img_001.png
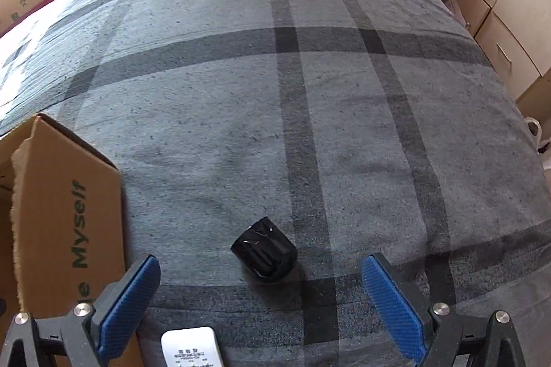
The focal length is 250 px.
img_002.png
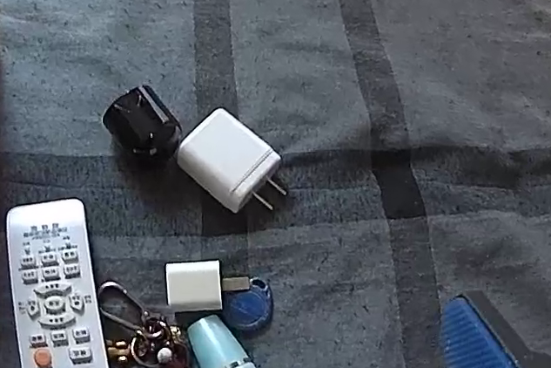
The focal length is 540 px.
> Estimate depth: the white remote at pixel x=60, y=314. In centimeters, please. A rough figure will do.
about 27 cm
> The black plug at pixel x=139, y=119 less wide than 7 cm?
yes
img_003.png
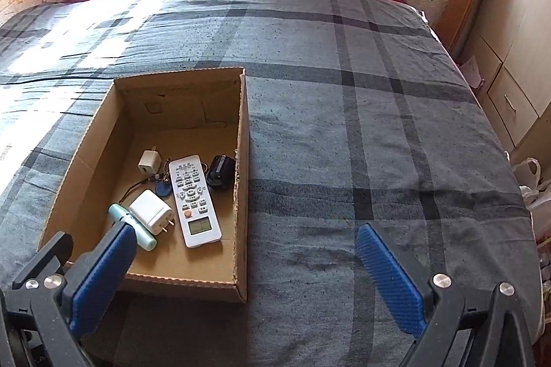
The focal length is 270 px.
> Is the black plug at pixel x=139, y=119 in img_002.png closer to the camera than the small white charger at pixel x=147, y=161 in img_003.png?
yes
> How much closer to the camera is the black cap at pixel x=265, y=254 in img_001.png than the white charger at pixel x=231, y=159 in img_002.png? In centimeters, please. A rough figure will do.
15 cm
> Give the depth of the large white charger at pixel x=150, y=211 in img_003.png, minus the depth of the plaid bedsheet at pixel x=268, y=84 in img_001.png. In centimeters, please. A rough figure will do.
7 cm
